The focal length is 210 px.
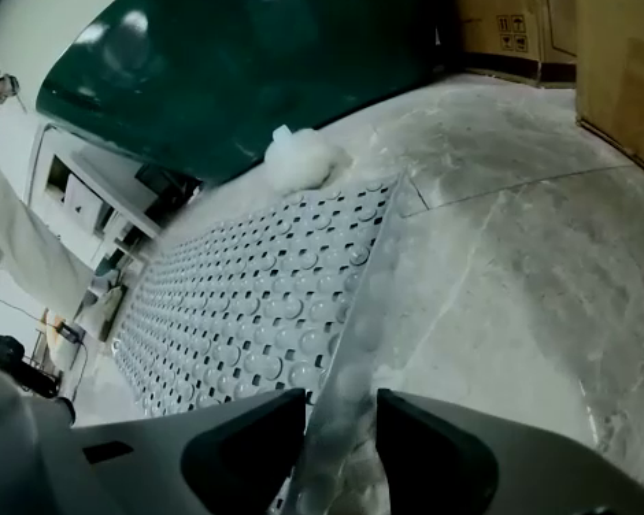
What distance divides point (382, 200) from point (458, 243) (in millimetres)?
95

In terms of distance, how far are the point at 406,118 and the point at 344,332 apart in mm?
423

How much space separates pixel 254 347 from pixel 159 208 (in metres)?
1.404

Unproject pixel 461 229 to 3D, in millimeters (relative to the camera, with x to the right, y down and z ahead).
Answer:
(116, -27, 154)

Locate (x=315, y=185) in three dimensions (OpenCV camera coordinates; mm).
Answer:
(-10, -103, 295)

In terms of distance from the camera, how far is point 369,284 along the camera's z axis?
0.155 metres

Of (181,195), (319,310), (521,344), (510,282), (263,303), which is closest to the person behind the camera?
(521,344)

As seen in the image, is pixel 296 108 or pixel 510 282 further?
pixel 296 108

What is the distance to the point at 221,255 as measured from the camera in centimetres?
31.8

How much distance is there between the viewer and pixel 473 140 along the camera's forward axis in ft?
0.743

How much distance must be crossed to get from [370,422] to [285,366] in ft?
0.251

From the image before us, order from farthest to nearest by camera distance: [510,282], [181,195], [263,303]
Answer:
[181,195]
[263,303]
[510,282]

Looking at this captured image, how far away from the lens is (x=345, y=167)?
0.310 metres

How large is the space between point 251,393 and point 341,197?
232 mm

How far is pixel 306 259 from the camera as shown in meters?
0.212

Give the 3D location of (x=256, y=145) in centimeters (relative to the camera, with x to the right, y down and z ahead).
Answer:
(-17.7, -30.3, 53.1)

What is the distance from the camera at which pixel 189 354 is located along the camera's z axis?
0.214 m

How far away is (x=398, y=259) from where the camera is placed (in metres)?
0.164

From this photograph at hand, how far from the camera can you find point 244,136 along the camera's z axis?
0.503 metres

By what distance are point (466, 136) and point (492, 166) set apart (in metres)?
0.092

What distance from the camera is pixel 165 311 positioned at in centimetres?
31.6

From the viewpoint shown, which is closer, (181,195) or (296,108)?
(296,108)

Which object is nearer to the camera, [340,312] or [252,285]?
[340,312]
